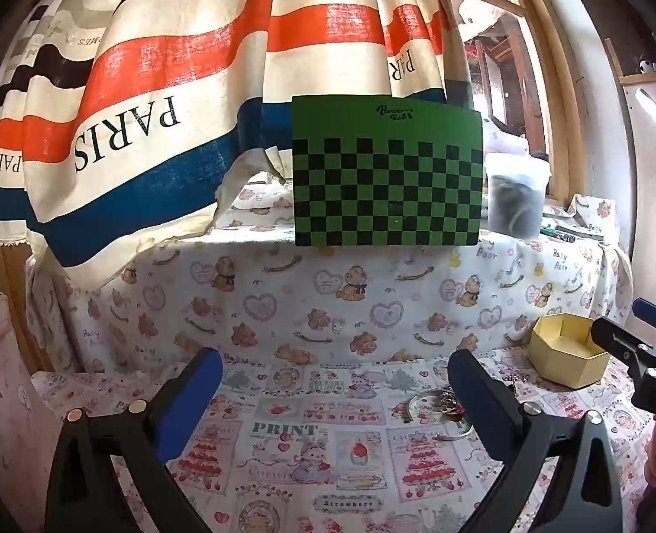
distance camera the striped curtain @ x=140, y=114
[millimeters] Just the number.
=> 175
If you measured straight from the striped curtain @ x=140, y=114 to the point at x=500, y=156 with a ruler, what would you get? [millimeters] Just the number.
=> 405
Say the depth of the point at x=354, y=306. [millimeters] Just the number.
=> 271
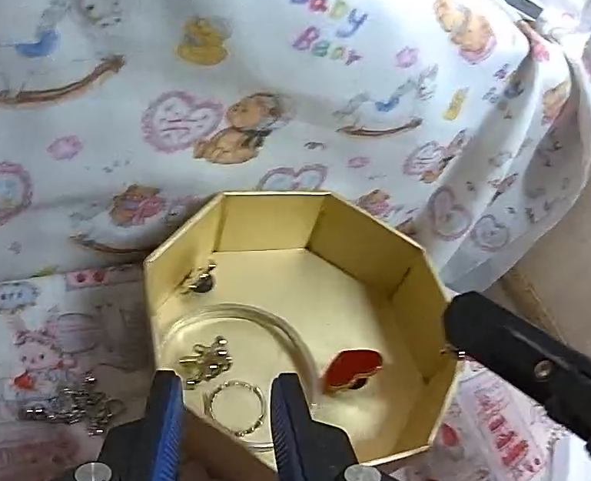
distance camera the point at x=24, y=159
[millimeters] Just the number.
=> 134
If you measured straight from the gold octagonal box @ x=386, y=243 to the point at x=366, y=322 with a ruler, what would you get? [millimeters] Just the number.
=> 39
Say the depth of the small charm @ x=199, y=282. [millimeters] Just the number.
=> 202
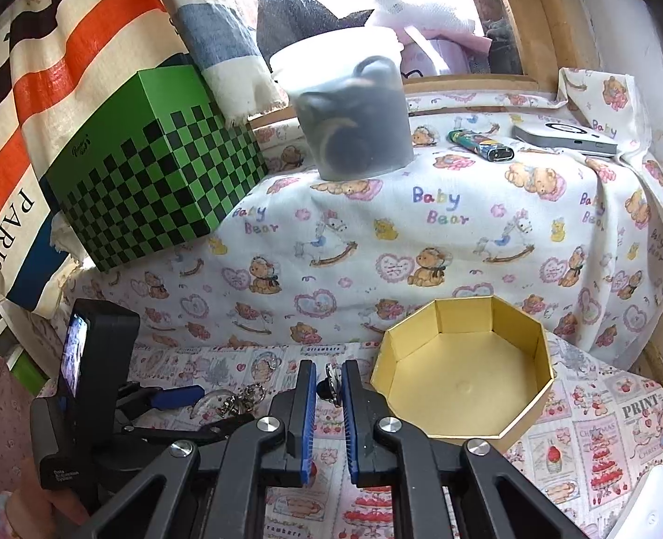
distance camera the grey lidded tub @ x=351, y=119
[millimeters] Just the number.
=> 172
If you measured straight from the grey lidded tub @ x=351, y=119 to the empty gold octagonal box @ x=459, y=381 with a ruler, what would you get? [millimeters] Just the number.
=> 202
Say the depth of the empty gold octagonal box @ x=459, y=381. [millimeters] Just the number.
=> 190
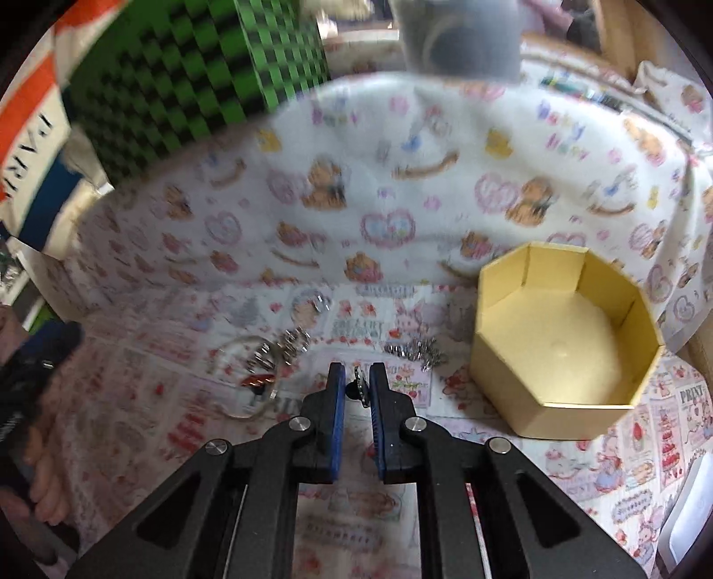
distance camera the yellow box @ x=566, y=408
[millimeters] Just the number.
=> 79
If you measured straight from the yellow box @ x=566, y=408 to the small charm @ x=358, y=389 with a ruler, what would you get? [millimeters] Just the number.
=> 100
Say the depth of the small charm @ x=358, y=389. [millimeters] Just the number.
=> 134
